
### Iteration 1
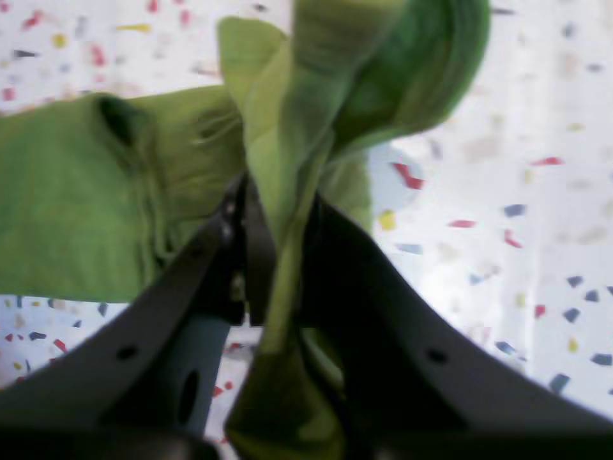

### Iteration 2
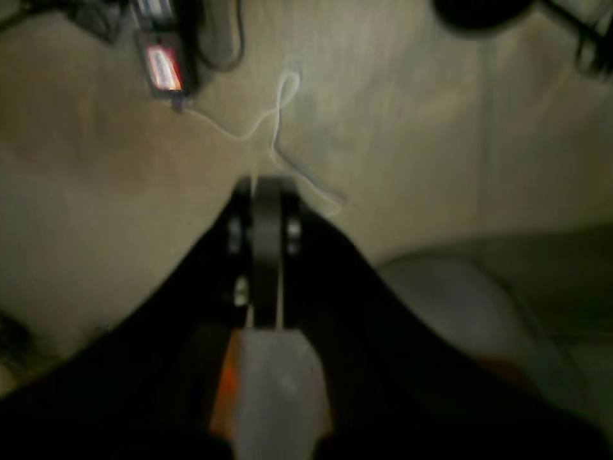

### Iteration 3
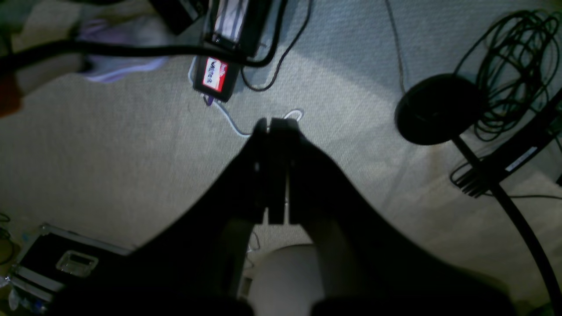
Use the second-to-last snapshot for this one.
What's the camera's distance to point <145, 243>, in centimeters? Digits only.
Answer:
32.2
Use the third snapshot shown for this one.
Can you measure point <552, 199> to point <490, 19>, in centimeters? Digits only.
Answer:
31.2
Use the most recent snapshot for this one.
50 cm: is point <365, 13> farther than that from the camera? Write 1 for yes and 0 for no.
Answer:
0
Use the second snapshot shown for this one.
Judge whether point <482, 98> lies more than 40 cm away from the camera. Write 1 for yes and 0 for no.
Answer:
0
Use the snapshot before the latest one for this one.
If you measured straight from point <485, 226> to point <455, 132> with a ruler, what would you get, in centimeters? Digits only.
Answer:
9.0
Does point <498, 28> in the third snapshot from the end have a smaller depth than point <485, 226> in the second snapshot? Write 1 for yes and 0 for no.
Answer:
1
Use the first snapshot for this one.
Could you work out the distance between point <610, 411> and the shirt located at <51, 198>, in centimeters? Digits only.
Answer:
36.0
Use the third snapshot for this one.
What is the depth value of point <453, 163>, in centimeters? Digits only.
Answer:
34.8
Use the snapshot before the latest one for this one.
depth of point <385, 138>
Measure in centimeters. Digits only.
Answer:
24.8
